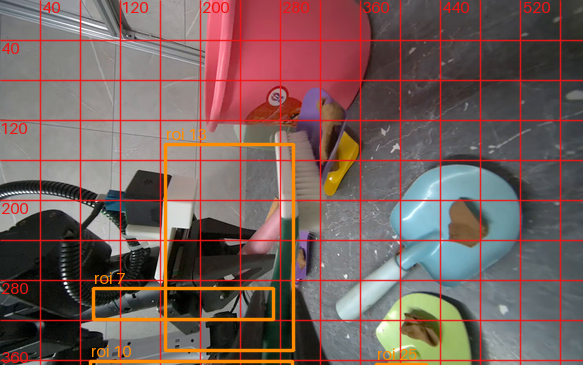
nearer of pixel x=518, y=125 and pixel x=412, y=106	pixel x=518, y=125
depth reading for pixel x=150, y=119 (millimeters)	694
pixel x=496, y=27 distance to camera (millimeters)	149
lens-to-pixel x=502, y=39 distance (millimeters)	145
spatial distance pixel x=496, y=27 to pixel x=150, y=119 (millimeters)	816
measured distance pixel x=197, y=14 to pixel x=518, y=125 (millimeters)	718
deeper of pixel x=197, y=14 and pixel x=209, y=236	pixel x=197, y=14
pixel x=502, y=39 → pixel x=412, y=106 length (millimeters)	68
